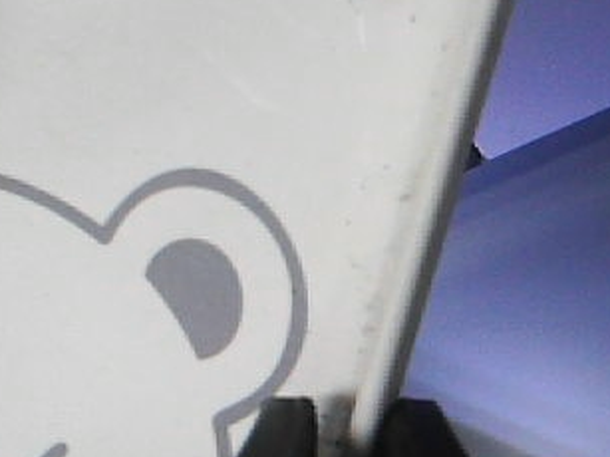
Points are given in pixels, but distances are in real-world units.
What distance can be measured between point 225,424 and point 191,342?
0.039 ft

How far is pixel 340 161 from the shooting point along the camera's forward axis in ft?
0.412

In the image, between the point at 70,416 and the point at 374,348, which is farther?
the point at 70,416

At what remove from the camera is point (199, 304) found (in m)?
0.134

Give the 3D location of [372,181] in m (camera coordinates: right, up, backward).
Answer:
(0.009, 0.006, -0.124)

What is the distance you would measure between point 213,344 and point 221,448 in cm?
1.4

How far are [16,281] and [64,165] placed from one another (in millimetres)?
19

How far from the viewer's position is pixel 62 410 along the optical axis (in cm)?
14.5

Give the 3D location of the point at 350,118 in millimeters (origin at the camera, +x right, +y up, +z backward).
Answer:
(6, 14, -125)

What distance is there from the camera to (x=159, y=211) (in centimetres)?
13.7

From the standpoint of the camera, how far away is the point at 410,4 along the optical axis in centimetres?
12.2

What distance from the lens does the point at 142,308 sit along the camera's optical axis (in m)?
0.138

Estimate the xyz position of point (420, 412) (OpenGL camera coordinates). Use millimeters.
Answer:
(13, -21, -111)

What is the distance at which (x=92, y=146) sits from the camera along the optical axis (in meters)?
0.142

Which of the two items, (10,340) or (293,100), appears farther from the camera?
(10,340)

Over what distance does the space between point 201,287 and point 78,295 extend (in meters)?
0.021

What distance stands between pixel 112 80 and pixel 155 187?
0.056 feet

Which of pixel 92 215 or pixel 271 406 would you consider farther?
pixel 92 215

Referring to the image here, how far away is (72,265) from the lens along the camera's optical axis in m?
0.144

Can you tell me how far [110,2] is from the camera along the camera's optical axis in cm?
14.2

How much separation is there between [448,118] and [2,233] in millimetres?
71
